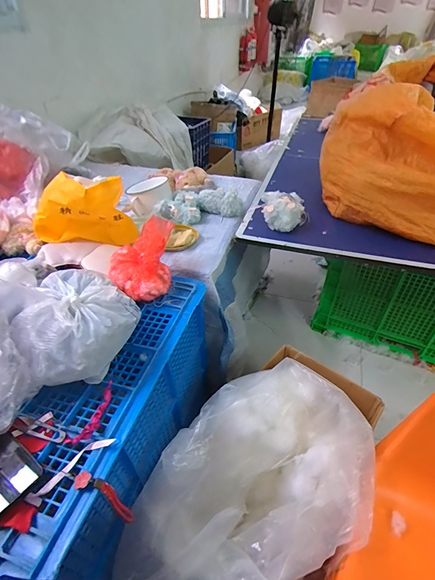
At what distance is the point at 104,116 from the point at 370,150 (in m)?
1.345

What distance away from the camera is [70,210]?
0.770 metres

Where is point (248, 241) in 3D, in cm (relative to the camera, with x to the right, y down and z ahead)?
(8.6, -13.4, 87.2)

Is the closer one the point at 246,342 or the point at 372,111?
the point at 372,111

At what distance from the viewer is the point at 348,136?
0.917m

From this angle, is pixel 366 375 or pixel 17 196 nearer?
pixel 17 196

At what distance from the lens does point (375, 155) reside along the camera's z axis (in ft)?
2.807

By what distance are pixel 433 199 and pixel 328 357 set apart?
686 millimetres

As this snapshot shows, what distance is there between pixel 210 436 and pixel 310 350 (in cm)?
83.3

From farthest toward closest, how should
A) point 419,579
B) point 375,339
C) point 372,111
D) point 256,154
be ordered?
1. point 256,154
2. point 375,339
3. point 372,111
4. point 419,579

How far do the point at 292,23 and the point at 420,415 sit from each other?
2.679 metres

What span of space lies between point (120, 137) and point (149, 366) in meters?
1.327

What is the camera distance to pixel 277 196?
37.10 inches

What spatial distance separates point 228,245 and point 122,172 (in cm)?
68.9

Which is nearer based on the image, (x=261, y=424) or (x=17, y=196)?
(x=261, y=424)

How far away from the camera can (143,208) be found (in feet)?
3.304

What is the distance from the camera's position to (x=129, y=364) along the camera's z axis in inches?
23.43

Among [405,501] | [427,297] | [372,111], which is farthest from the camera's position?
[427,297]

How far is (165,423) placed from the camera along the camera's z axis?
0.658 metres

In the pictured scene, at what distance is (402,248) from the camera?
855 mm

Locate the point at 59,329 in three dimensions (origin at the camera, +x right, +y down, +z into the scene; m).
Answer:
(-0.246, 0.063, 0.488)

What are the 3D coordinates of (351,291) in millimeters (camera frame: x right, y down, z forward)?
(504, 7, 1180)

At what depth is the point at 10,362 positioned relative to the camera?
1.583ft
